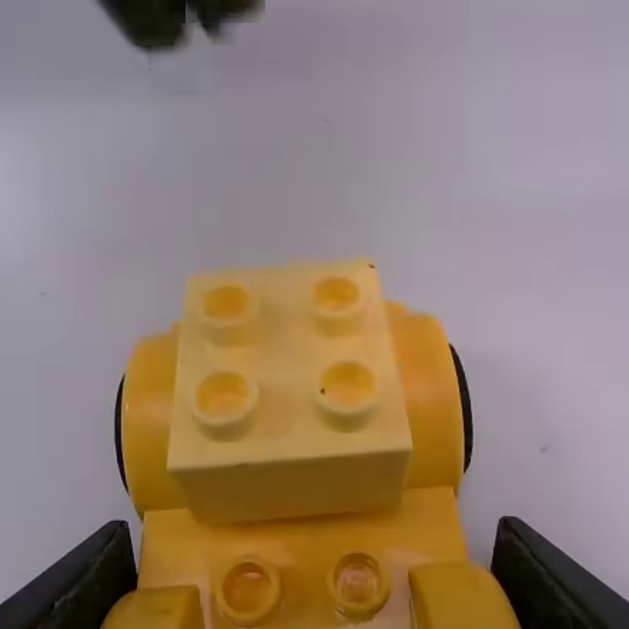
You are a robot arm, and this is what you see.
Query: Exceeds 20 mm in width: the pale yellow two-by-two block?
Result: Yes
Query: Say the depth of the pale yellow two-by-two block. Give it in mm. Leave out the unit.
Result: 83
